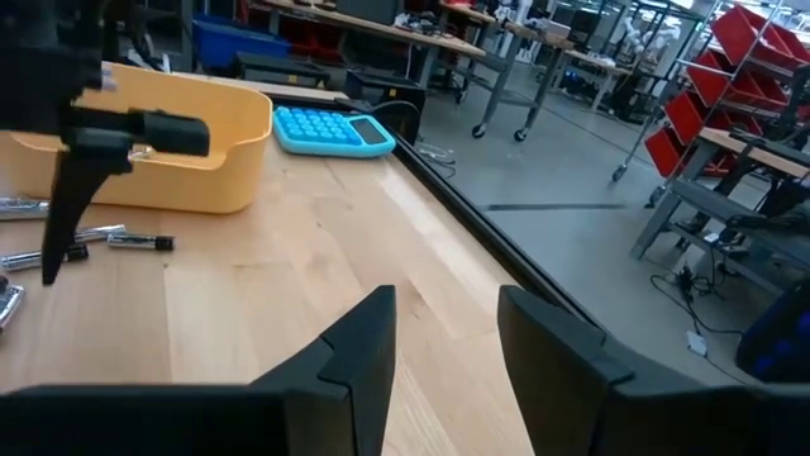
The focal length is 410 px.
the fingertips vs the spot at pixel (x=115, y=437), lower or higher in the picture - higher
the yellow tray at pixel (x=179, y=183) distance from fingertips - 31.7cm
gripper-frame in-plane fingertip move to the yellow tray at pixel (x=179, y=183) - 20.5cm to the left, 2.9cm down
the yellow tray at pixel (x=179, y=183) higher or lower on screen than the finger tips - higher
